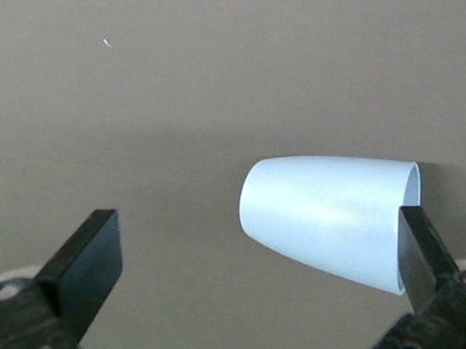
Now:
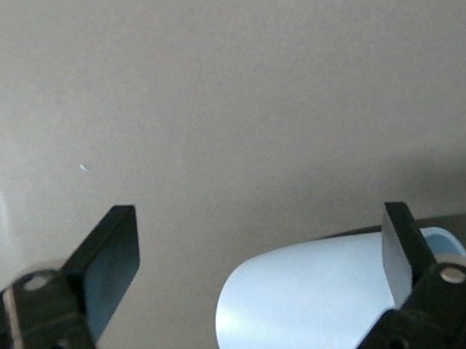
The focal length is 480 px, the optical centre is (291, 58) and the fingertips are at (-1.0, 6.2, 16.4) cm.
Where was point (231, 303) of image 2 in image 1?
[254, 190]
